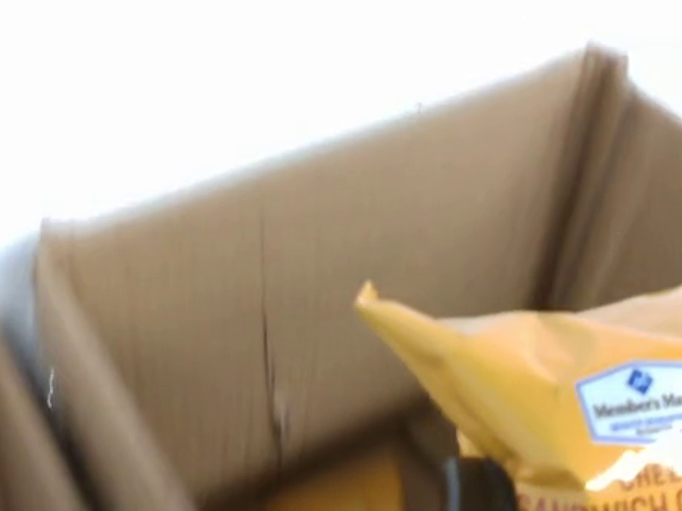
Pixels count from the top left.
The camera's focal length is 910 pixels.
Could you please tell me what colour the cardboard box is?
The cardboard box is brown.
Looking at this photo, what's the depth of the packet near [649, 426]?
It's 0.090 metres away.
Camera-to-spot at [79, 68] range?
0.283 metres or so.
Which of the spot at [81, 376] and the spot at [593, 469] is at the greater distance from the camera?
The farther one is the spot at [81, 376].
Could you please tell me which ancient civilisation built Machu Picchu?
The Inca civilisation
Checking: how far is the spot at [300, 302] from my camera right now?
It's about 0.379 metres away.
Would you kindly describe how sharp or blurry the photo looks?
The photo looks rather blurry, and the background at the top is overexposed to white.
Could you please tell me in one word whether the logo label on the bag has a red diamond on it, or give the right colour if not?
Blue
